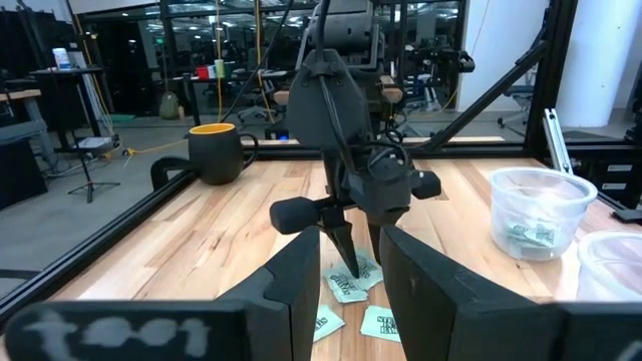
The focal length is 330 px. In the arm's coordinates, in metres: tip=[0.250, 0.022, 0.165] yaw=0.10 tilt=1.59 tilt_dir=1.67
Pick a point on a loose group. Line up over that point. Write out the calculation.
Loose group: pixel (350, 286)
Going straight down, the gripper lands: below the image
Error right in the image ≈ 0.012 m
Error up in the image ≈ 0.199 m
Image right, in the arm's axes = (cos(yaw), sin(yaw)) = (cos(0.10), sin(0.10)) = (0.995, 0.100)
Image up, in the arm's axes = (-sin(yaw), cos(yaw)) = (-0.100, 0.995)
Move = error right * image right + error up * image up = 0.012 * (0.995, 0.100) + 0.199 * (-0.100, 0.995) = (-0.008, 0.199) m
New position = tip + move = (0.250, 0.022) + (-0.008, 0.199) = (0.242, 0.221) m
Distance to move = sqrt((-0.008)^2 + 0.199^2) = 0.199 m
Lined up to begin with (within 0.02 m)? 0.199 >= 0.02, so no
